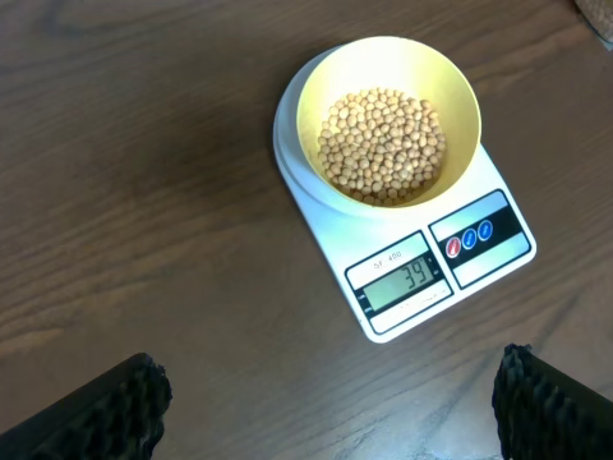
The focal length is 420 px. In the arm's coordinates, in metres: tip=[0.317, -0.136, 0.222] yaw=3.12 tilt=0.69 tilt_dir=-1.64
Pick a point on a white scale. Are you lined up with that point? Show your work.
White scale: at (410, 263)
Spot straight below the gripper: (318, 343)
Gap right in the image ≈ 0.069 m
Gap up in the image ≈ 0.059 m
Image right, in the arm's axes = (cos(yaw), sin(yaw)) = (cos(3.12), sin(3.12)) = (-1.000, 0.022)
Image up, in the arm's axes = (-sin(yaw), cos(yaw)) = (-0.022, -1.000)
Move = gap right × image right + gap up × image up = 0.069 × (-1.000, 0.022) + 0.059 × (-0.022, -1.000) = (-0.070, -0.057) m
Goal = tip + move = (0.317, -0.136) + (-0.070, -0.057) = (0.247, -0.193) m
Length of the move = √((-0.070)² + (-0.057)²) = 0.090 m
Lined up (within 0.02 m)? 0.090 ≥ 0.02, so no
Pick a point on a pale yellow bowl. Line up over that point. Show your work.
Pale yellow bowl: at (390, 63)
Spot straight below the gripper: (318, 343)
Gap right in the image ≈ 0.047 m
Gap up in the image ≈ 0.194 m
Image right, in the arm's axes = (cos(yaw), sin(yaw)) = (cos(3.12), sin(3.12)) = (-1.000, 0.022)
Image up, in the arm's axes = (-sin(yaw), cos(yaw)) = (-0.022, -1.000)
Move = gap right × image right + gap up × image up = 0.047 × (-1.000, 0.022) + 0.194 × (-0.022, -1.000) = (-0.051, -0.193) m
Goal = tip + move = (0.317, -0.136) + (-0.051, -0.193) = (0.266, -0.329) m
Length of the move = √((-0.051)² + (-0.193)²) = 0.200 m
Lined up already (within 0.02 m)? 0.200 ≥ 0.02, so no
